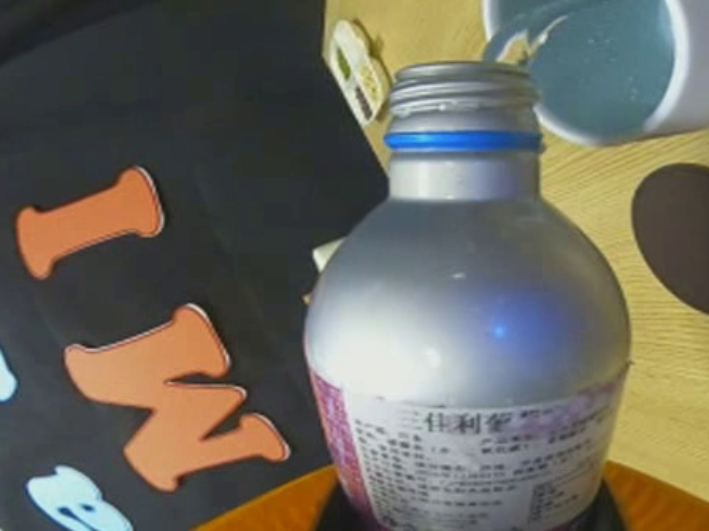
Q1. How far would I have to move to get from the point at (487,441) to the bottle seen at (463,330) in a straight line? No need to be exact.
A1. around 2 cm

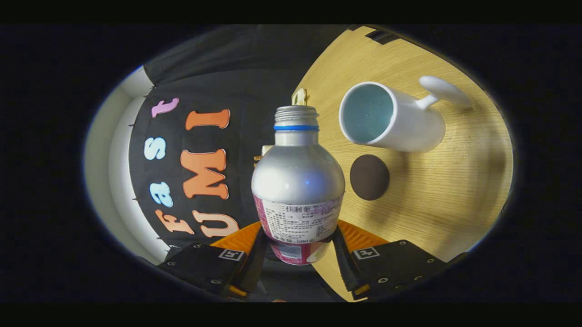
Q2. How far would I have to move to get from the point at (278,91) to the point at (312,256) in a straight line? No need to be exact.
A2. around 77 cm

